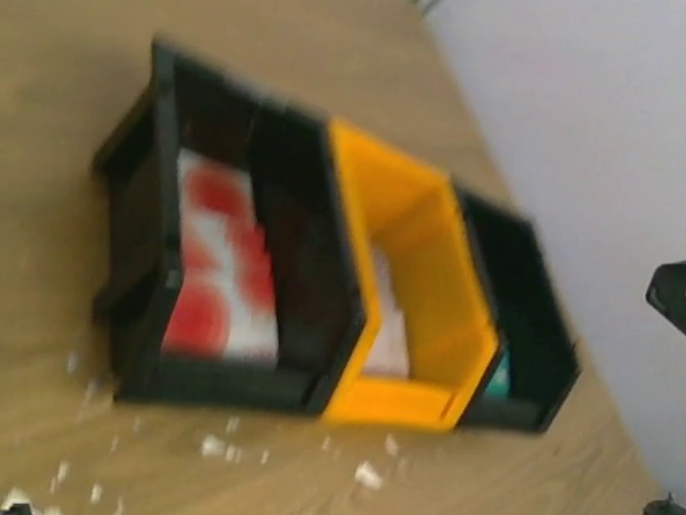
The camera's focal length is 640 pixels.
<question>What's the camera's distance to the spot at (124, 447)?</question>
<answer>29.6 cm</answer>
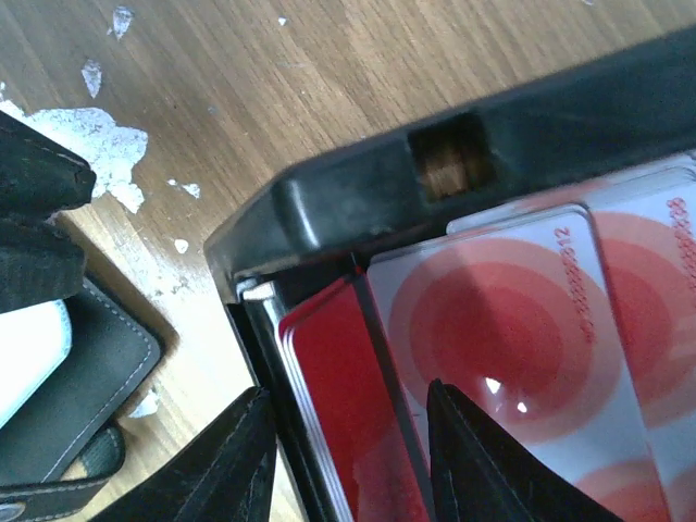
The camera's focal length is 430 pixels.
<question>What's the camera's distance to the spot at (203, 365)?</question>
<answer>13.8 cm</answer>
